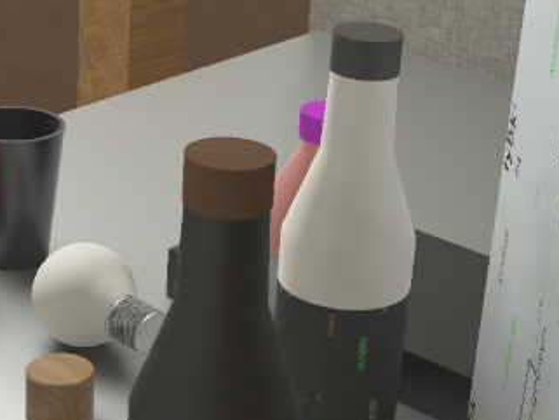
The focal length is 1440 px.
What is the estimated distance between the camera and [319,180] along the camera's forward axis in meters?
0.622

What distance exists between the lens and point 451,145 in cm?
116.4

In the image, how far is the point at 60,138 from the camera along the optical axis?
0.876 m

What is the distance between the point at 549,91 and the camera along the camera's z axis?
1.928ft

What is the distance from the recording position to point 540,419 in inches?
22.93

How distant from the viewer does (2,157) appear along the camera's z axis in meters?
0.857

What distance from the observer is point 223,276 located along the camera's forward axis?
1.527 ft
